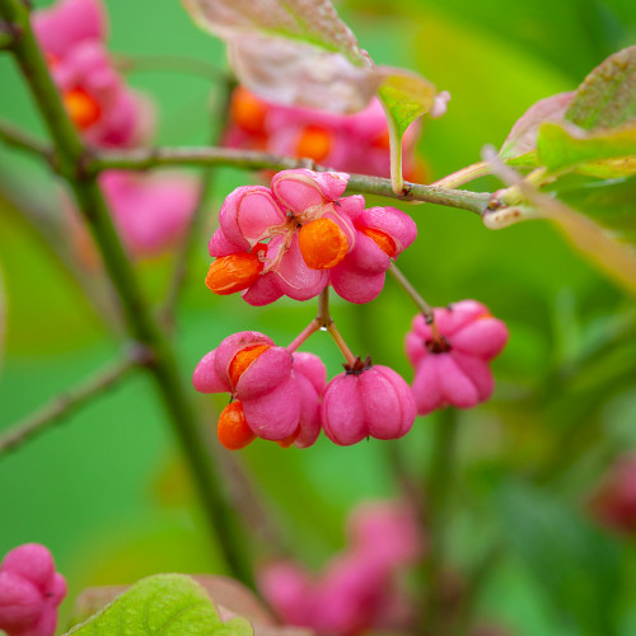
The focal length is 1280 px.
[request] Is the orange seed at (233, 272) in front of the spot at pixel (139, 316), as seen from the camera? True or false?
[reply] True.
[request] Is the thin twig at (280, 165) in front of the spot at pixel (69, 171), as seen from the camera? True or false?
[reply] True.
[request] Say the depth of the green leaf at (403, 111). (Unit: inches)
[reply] About 6.3 in.
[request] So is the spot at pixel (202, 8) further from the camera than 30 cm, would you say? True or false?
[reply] False.
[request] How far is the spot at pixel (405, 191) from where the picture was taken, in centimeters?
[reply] About 15.7 cm.
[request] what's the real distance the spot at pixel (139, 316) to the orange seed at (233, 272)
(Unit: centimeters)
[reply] About 8.1 cm.
